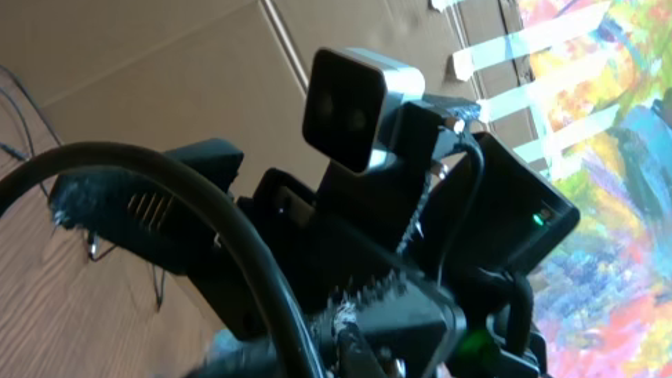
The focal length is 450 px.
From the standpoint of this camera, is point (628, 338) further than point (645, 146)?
Yes

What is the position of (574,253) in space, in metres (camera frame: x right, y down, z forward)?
(0.625, 0.168, 1.176)

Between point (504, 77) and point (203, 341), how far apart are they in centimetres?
83.4

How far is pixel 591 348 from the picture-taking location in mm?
1368

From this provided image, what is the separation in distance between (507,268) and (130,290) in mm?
712

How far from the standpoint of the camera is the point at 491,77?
0.904 metres

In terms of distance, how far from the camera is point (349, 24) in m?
0.803

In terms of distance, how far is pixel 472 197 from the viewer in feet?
0.730

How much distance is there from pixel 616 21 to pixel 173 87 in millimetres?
886

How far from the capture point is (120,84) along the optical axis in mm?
774

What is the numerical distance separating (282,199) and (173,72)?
0.660 m

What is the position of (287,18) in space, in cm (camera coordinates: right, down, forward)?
(-8.5, -29.9, 77.8)

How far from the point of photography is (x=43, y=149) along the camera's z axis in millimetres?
723

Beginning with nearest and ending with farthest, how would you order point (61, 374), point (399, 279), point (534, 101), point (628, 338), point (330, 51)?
point (399, 279)
point (330, 51)
point (61, 374)
point (534, 101)
point (628, 338)

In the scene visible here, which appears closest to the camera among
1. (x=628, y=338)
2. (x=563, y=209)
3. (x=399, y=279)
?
(x=399, y=279)

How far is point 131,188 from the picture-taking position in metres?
0.172

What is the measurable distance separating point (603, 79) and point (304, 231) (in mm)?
1003

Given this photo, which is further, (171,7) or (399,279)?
(171,7)

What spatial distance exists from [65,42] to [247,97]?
0.310 metres

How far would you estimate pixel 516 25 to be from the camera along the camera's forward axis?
867 millimetres

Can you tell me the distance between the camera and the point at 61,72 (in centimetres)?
74.9

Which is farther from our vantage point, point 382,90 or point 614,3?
point 614,3

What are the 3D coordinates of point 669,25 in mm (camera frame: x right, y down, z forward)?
(706, -346, 937)
